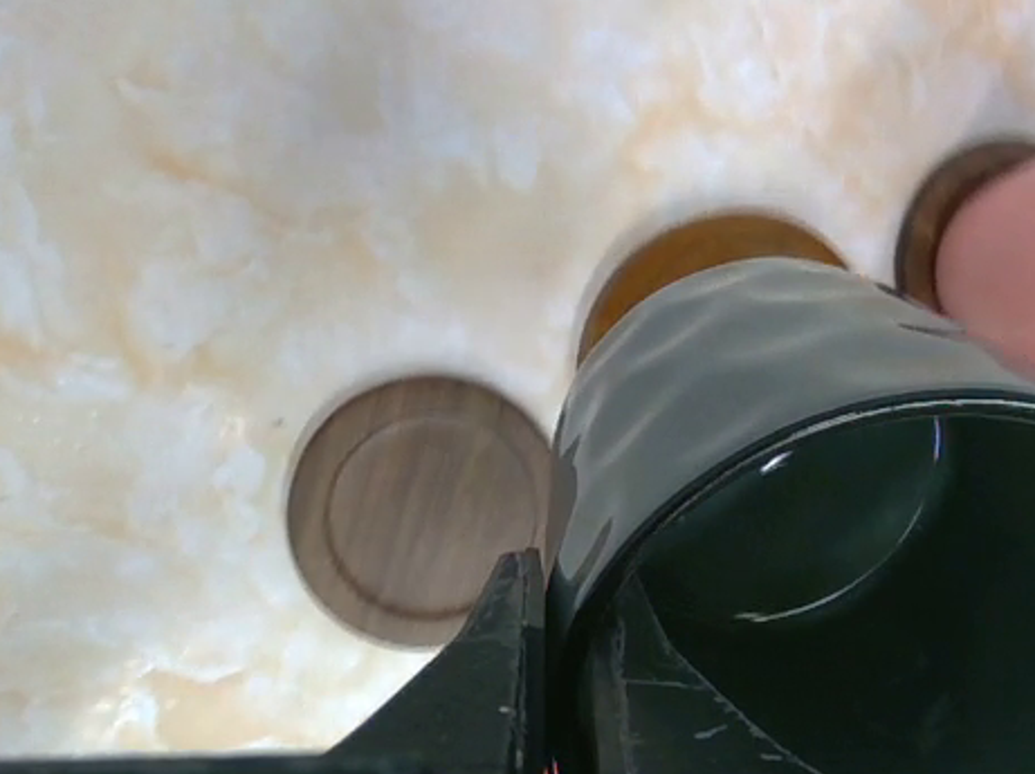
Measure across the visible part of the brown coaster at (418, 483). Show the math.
Actual span ≈ 8.7 cm
Edge pixels: (322, 600), (507, 401)
Apparent span = √((507 − 322)² + (600 − 401)²) = 272 px
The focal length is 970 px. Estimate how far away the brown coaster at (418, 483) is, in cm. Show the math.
Depth = focal length × actual span / apparent span = 970 × 8.7 / 272 = 31.0 cm
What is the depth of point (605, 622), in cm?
11.3
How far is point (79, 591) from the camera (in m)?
0.295
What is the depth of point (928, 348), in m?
0.120
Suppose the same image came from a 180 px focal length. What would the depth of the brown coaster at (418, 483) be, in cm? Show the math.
Depth = focal length × actual span / apparent span = 180 × 8.7 / 272 = 5.8 cm
